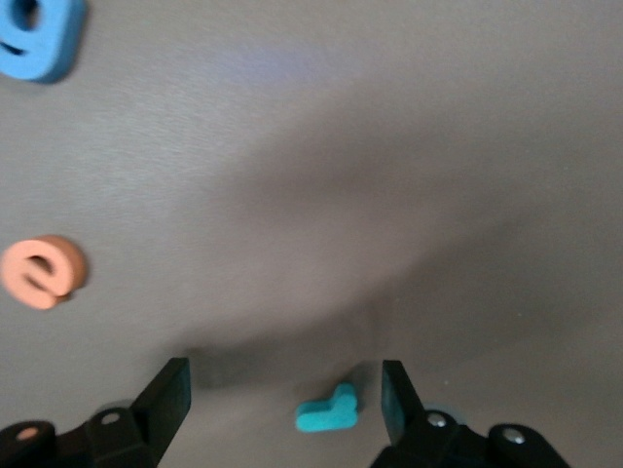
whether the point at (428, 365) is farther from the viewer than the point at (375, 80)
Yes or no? Yes
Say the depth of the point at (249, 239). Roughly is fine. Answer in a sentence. Looking through the camera, the point at (249, 239) is about 146 mm away.
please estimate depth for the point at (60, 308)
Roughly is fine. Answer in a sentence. In camera coordinates, the point at (60, 308) has a depth of 150 mm.
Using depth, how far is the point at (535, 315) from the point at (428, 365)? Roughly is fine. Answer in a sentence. The distance separating the point at (535, 315) and the point at (428, 365) is roughly 49 mm.
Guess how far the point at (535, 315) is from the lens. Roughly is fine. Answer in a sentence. The camera's distance to the point at (535, 315) comes out to 156 mm.
